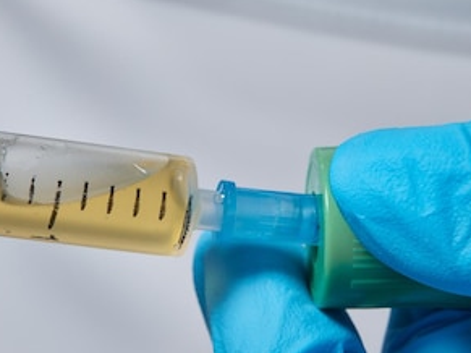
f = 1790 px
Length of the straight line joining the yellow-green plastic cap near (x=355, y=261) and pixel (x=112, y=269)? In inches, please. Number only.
2.3
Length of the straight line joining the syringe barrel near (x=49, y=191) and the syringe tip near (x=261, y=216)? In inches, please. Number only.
1.0
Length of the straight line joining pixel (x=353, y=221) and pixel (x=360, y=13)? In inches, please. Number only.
2.9
